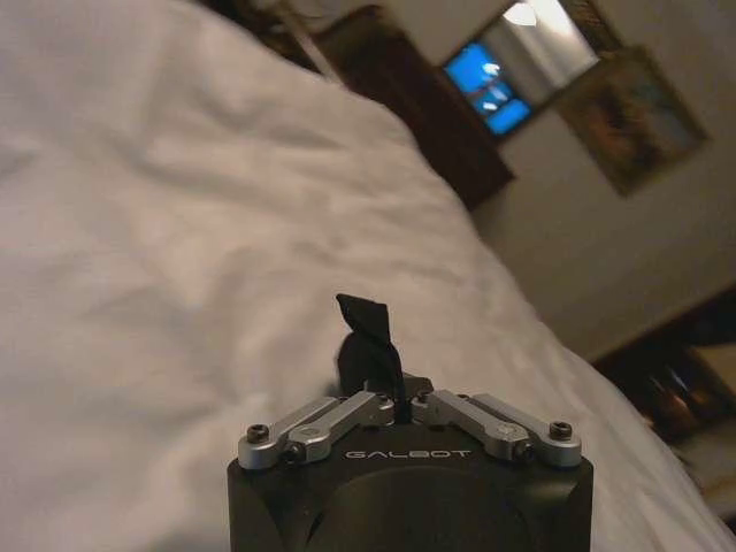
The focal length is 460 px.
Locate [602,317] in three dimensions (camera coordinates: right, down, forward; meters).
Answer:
(1.766, 0.273, 3.444)

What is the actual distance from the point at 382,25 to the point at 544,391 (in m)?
2.503

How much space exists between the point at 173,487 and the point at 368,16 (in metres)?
2.868

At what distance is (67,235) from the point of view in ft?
0.642

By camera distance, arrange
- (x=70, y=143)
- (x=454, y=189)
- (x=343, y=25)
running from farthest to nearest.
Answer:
1. (x=454, y=189)
2. (x=343, y=25)
3. (x=70, y=143)

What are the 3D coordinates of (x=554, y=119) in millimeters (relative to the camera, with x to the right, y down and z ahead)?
(1281, -1133, 3134)

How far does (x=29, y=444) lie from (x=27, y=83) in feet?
0.563

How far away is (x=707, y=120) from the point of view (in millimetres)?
2957

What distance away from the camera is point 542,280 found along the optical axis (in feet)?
11.345

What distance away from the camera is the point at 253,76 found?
46.8 cm

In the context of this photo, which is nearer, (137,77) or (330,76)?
(137,77)

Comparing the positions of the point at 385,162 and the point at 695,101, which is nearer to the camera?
the point at 385,162

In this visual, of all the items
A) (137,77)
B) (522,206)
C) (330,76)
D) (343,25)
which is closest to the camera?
(137,77)

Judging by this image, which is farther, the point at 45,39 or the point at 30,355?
the point at 45,39

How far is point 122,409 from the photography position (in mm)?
173

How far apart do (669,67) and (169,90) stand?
3.557 metres

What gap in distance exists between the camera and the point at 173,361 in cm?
20.3

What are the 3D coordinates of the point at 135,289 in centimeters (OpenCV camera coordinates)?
(-10.8, 0.3, 20.8)

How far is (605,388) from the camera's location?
1.362 m

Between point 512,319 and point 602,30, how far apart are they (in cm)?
283.1

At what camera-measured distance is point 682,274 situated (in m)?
3.245

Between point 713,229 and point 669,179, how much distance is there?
1.537ft

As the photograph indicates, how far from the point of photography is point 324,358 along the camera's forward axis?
296 mm
